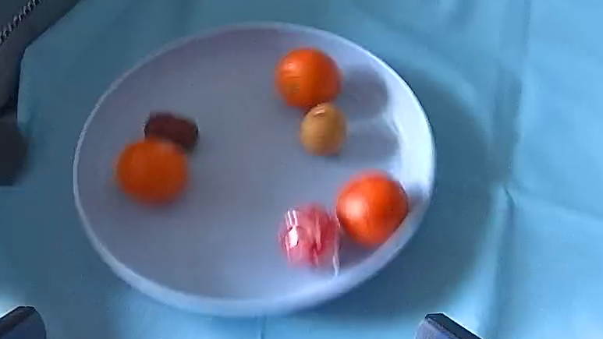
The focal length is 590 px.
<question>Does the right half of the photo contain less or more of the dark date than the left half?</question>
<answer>less</answer>
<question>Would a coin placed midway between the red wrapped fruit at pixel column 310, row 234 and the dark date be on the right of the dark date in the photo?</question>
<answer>yes</answer>
